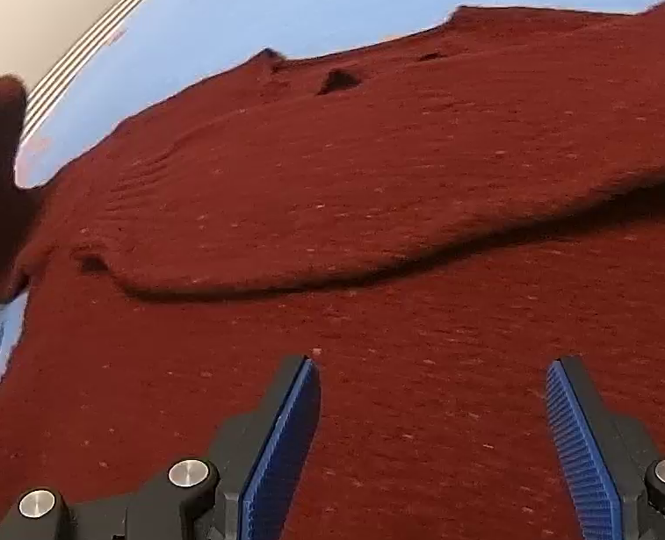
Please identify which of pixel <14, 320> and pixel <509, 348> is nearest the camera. pixel <509, 348>
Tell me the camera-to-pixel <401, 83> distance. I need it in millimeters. 315
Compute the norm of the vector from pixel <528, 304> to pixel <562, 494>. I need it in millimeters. 82
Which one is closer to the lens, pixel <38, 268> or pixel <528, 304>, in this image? pixel <528, 304>
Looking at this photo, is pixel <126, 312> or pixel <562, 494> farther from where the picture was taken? pixel <126, 312>
